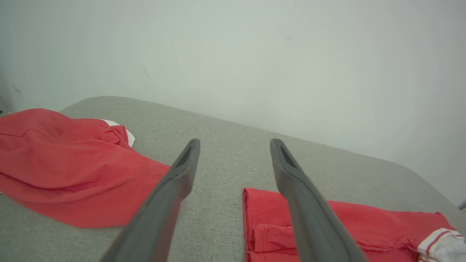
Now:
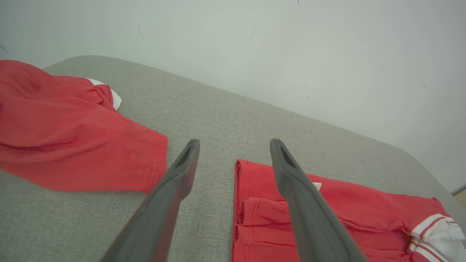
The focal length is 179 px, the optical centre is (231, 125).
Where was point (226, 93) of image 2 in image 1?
[228, 124]
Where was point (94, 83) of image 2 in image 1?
[109, 124]
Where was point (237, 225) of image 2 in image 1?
[249, 252]
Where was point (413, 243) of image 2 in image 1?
[420, 260]
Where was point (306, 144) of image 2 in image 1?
[307, 168]
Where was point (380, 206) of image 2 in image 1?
[384, 225]
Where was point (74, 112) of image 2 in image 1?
[96, 153]
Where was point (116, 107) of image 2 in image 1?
[131, 145]
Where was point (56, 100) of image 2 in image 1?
[79, 142]
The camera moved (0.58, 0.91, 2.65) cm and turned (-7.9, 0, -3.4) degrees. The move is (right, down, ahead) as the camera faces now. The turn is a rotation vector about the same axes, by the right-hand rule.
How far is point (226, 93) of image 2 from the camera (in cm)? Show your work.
Match in image 1: (228, 124)
Lens distortion: small
Corrected for the turn = (228, 124) rotated by (7.9, 0, 3.4) degrees = (229, 99)
Shift in y = 99 - 93 = 6 px, too small to triangulate
Depth by eye ≈ 42.6 cm
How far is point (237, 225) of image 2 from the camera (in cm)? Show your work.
Match in image 1: (249, 252)
Lens distortion: small
Corrected for the turn = (249, 252) rotated by (7.9, 0, 3.4) degrees = (241, 219)
Shift in y = 219 - 225 = -6 px, too small to triangulate
Depth by eye ≈ 18.0 cm
